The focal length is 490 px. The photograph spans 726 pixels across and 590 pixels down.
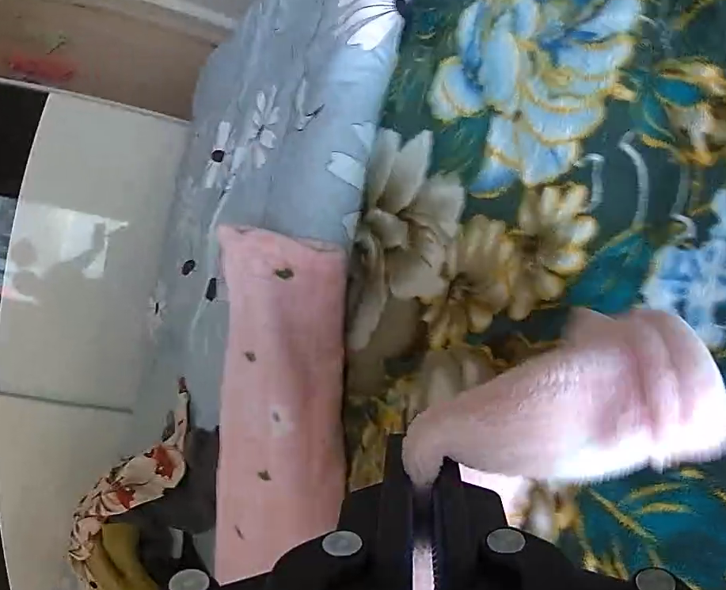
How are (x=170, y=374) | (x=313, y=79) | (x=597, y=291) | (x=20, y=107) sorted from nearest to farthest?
1. (x=597, y=291)
2. (x=313, y=79)
3. (x=170, y=374)
4. (x=20, y=107)

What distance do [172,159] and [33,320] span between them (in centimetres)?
75.4

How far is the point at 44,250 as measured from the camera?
141.9 cm

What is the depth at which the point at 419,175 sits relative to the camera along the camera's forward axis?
0.397 meters

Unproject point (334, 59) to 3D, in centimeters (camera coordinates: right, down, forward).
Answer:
(-3.2, -23.0, 43.9)

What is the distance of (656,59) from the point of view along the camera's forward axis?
216 mm

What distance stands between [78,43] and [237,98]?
2.652m

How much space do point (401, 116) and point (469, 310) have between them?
21.0cm

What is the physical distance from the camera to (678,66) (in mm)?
204

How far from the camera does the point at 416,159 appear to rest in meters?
0.403

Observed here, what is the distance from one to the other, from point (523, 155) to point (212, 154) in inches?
31.07

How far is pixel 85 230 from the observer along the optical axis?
149.6 centimetres

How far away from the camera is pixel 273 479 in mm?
406

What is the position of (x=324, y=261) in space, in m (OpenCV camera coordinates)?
(-0.035, -0.030, 0.434)

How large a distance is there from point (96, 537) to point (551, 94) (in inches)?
31.01

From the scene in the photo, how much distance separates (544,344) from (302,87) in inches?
14.91

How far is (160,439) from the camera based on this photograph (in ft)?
3.153

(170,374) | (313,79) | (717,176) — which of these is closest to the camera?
(717,176)

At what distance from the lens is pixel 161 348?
3.553 feet

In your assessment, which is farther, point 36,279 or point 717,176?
point 36,279

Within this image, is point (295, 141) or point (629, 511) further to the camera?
point (295, 141)

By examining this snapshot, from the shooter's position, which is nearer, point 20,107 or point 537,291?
point 537,291

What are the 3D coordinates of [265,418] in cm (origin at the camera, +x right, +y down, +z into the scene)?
(-8.8, 10.9, 42.2)
